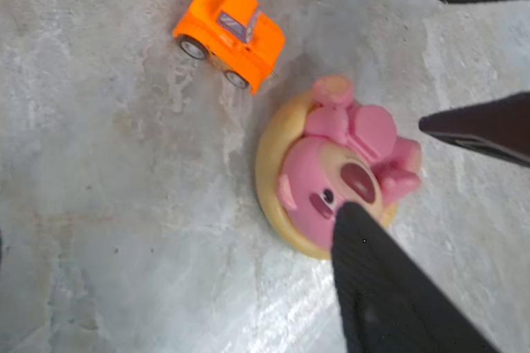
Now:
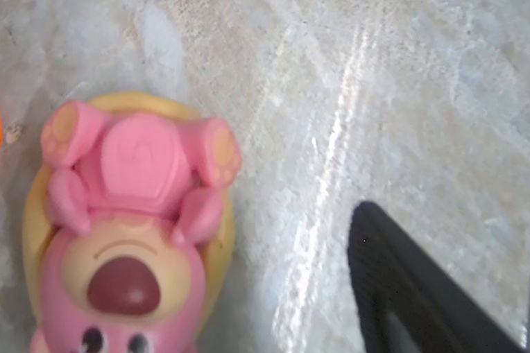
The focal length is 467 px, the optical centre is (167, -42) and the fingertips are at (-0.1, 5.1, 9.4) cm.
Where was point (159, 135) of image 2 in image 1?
[388, 129]
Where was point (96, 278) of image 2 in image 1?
[344, 166]
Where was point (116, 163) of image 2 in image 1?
[364, 123]
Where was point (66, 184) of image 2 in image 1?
[336, 114]
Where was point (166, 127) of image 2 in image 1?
[394, 127]
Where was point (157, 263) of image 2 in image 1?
[374, 181]
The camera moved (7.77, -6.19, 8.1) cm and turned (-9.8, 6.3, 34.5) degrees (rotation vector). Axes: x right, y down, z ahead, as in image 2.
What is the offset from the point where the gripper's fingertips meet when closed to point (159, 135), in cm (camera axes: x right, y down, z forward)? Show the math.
Match in image 1: (388, 129)
Lens distortion: small
With the camera's turn undone = (388, 129) rotated by (9.8, -6.3, -34.5) degrees = (357, -86)
Disparity in y = -86 − 135 = -221 px
Pixels from centre = -86 − (-42) = -44 px
Depth = (focal length × move down − pixels from centre × move ahead) ÷ disparity = (467 × (-6.19) − (-44) × 8.1) ÷ (-221) = (-2890.73 − (-356.4)) ÷ (-221) = -2534.33 ÷ (-221) = 11.5 cm
Right of the camera ≈ -0.2 cm
Down from the camera ≈ 4.0 cm
From the fingertips = (right, down, depth) − fingertips = (-0.2, 4.0, 11.5) − (-0.1, 5.1, 9.4) = (-0.1, -1.1, 2.1) cm
Between the fingers? no
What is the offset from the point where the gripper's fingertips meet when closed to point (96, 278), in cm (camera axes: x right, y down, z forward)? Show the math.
Match in image 1: (344, 166)
Lens distortion: small
With the camera's turn undone = (344, 166) rotated by (9.8, -6.3, -34.5) degrees = (341, -35)
Disparity in y = -35 − 278 = -313 px
Pixels from centre = -35 − (-42) = 7 px
Depth = (focal length × move down − pixels from centre × move ahead) ÷ disparity = (467 × (-6.19) − 7 × 8.1) ÷ (-313) = (-2890.73 − 56.7) ÷ (-313) = -2947.43 ÷ (-313) = 9.4 cm
Right of the camera ≈ -1.4 cm
Down from the camera ≈ 6.0 cm
From the fingertips = (right, down, depth) − fingertips = (-1.4, 6.0, 9.4) − (-0.1, 5.1, 9.4) = (-1.3, 0.9, 0.0) cm
Between the fingers? yes
